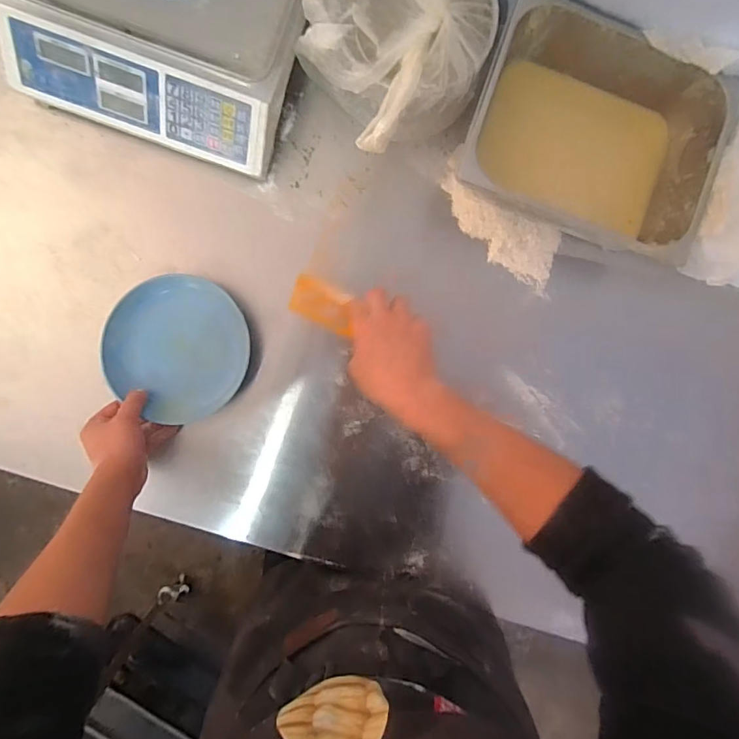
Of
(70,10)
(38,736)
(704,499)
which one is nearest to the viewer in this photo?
(38,736)

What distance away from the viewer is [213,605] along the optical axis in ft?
4.96

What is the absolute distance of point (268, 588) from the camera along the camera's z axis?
79.7cm

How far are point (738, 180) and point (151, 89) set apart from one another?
74.0cm

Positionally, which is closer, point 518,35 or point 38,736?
point 38,736

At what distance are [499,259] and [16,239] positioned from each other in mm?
672

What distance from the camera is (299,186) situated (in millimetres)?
632

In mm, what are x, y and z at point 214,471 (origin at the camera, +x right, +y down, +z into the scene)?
(-239, 156, 736)

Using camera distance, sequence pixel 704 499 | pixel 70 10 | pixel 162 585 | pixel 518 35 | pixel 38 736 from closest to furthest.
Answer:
pixel 38 736
pixel 70 10
pixel 518 35
pixel 704 499
pixel 162 585

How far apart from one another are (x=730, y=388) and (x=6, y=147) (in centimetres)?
114.4

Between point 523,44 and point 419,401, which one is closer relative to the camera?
point 419,401

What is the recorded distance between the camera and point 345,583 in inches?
28.17

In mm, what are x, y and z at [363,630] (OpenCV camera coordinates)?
(-4, 278, 509)

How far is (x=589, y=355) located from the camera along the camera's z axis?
667 mm

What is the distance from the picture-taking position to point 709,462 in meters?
0.76

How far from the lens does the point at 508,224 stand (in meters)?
0.63

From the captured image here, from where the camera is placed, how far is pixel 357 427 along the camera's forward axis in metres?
0.67

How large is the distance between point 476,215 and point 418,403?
1.070 feet

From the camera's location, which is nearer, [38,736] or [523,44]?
[38,736]

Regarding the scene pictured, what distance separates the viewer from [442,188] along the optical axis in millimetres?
635

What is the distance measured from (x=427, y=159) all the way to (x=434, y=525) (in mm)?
541

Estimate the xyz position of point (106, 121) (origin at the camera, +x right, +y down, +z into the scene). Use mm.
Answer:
(-345, -329, 593)

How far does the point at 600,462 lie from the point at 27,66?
3.102ft
